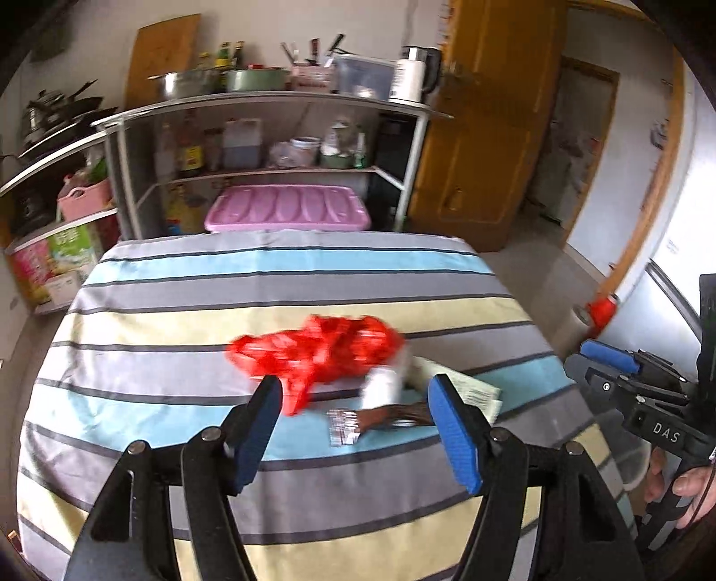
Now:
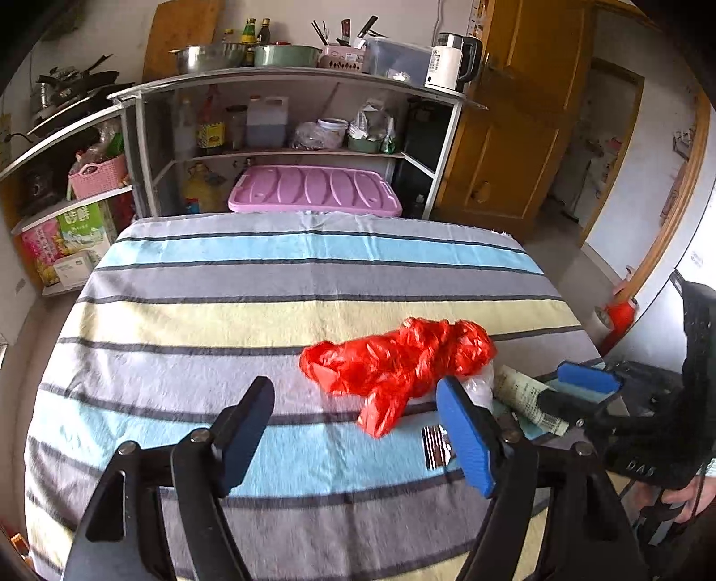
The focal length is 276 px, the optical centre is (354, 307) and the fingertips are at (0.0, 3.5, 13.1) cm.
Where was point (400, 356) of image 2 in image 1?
[305, 346]
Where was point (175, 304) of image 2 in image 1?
[146, 313]
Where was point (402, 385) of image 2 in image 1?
[305, 371]
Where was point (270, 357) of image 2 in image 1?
[214, 352]
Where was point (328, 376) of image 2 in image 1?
[249, 363]
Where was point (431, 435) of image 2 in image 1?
[336, 417]
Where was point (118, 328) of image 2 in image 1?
[100, 333]
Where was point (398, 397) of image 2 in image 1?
[303, 381]
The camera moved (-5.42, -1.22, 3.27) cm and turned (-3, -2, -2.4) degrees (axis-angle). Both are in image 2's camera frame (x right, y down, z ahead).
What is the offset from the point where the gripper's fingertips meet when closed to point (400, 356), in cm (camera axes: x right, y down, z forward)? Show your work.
In image 1: (305, 346)
Lens distortion: small
Without the rotation = (305, 346) rotated by (3, 2, 2.4) degrees = (314, 329)
Disparity in x = 314 - 400 = -86 px
Pixels from centre = 314 - 354 = -40 px
Depth = (focal length · move right - pixels from centre · move ahead) / disparity = (276 · (-5.42) - (-40) · 3.27) / (-86) = (-1495.92 - (-130.8)) / (-86) = -1365.12 / (-86) = 15.9 cm
Right of the camera = (x - centre x) · depth / focal length = (400 - 354) · 15.9 / 276 = 2.6 cm
Down from the camera = (y - centre y) · depth / focal length = (356 - 307) · 15.9 / 276 = 2.8 cm
Offset = (right, down, depth) - fingertips = (2.6, 2.8, 15.9) - (0.0, 3.5, 13.1) = (2.6, -0.7, 2.8) cm
Between the fingers? no
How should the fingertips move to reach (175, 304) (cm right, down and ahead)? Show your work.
In image 1: (146, 313)
Lens distortion: too large to triangulate
Depth by eye ≈ 19.8 cm
Right of the camera ≈ -15.1 cm
Down from the camera ≈ -0.3 cm
Offset = (right, down, depth) - fingertips = (-15.1, -0.3, 19.8) - (0.0, 3.5, 13.1) = (-15.1, -3.8, 6.7) cm
Between the fingers? no
